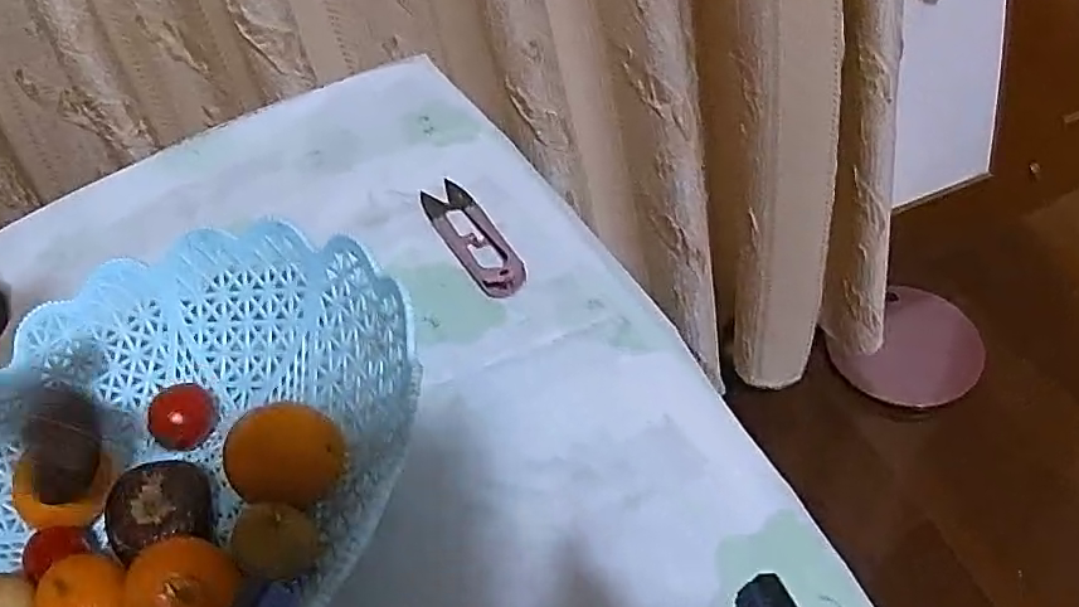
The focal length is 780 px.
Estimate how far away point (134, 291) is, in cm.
29.5
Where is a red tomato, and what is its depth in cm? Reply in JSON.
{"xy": [183, 414], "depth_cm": 27.3}
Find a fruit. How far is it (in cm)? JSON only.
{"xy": [287, 455], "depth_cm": 23.3}
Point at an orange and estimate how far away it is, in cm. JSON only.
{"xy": [77, 602], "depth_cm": 20.4}
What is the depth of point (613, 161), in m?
0.86
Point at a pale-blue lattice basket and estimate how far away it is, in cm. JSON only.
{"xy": [259, 319], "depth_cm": 29.4}
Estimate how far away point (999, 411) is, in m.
1.04
